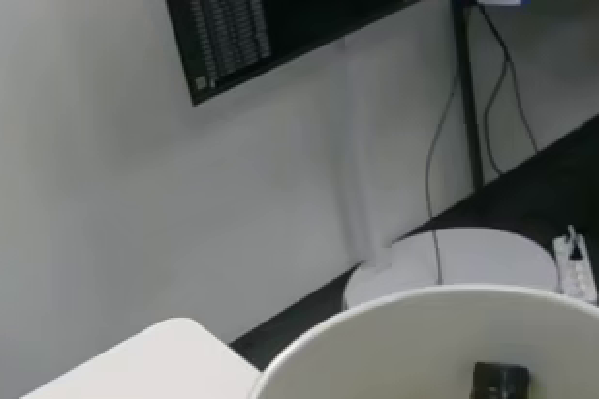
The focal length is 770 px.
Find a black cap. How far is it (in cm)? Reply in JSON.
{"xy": [489, 384], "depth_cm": 42.4}
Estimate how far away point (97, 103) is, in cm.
170.5
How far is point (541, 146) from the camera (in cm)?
258.8
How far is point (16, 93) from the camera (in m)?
1.602
